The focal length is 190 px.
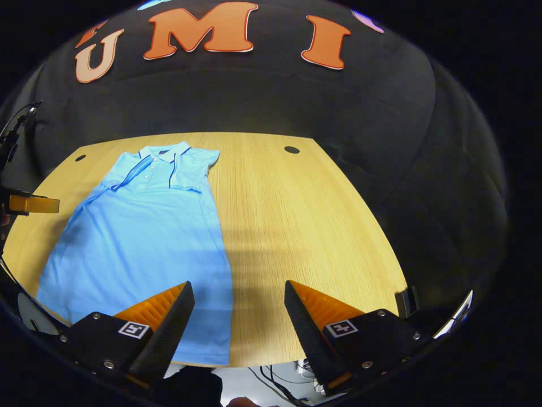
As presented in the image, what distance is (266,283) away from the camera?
0.237 metres

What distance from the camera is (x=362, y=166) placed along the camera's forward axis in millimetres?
726

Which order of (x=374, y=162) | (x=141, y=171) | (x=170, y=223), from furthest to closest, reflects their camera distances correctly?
(x=374, y=162) > (x=141, y=171) > (x=170, y=223)

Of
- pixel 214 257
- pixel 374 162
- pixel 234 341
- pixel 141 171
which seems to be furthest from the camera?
pixel 374 162

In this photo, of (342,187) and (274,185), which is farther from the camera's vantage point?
(342,187)

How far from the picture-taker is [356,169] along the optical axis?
754mm

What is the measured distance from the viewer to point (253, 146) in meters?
0.574

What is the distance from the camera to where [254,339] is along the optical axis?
169 millimetres

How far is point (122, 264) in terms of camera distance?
19.3cm

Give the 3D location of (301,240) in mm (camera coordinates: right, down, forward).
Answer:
(55, 72, 309)

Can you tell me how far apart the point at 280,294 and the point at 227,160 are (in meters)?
0.400

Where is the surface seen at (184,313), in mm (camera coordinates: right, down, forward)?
(-58, 91, 97)

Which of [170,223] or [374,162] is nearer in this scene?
[170,223]

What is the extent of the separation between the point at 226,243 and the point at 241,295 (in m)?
0.099

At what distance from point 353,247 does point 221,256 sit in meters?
0.241

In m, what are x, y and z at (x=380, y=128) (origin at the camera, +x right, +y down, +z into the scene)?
(0.454, -0.334, 0.574)

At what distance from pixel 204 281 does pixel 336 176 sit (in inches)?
17.97

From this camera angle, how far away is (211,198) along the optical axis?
0.335m

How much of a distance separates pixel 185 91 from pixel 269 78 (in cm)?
28.5

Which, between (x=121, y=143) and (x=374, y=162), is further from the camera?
(x=374, y=162)

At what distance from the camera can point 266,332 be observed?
0.180 m

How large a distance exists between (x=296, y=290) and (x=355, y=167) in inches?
30.25

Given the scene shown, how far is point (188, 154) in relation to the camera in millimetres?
456
